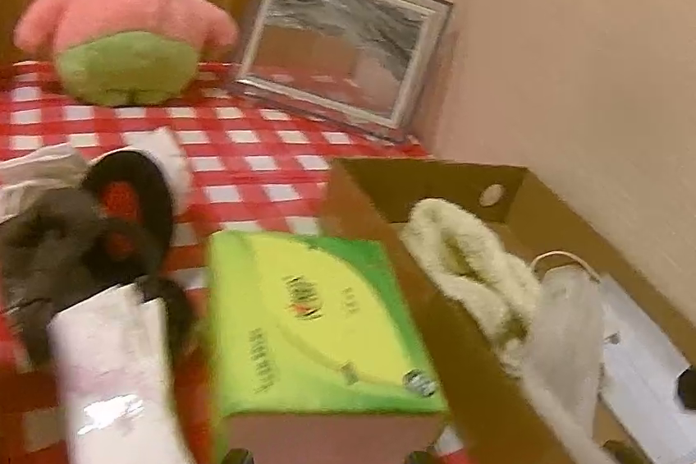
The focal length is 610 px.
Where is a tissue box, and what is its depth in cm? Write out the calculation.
Position in the image: (322, 374)
Endpoints: (212, 372), (430, 362)
Span in pixels = sqrt((430 - 212)**2 + (372 - 362)**2) = 218 px
Real span ~ 9.9 cm
Distance = focal length * real span / span in pixels = 610 * 9.9 / 218 = 27.7 cm
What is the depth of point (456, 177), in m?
0.524
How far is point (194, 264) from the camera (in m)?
0.424
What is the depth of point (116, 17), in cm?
51.9
